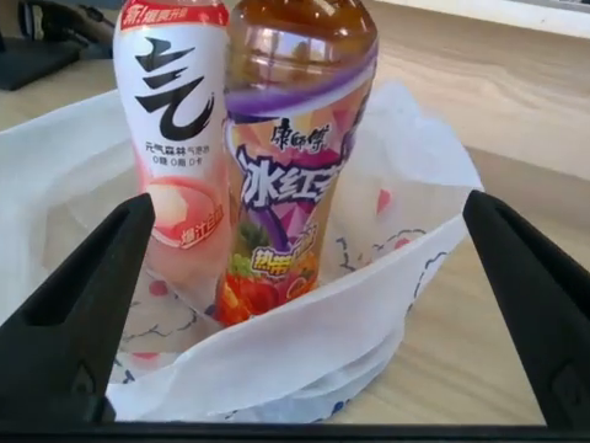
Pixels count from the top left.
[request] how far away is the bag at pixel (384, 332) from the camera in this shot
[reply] 21.9 cm
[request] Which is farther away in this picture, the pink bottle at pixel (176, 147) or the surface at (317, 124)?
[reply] the pink bottle at pixel (176, 147)
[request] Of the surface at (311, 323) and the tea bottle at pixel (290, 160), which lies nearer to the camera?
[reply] the tea bottle at pixel (290, 160)
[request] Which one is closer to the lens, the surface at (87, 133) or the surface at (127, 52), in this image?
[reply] the surface at (127, 52)
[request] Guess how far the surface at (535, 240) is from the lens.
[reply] 9.7 cm
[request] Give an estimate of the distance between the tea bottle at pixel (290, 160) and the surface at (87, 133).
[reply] 18.4 cm
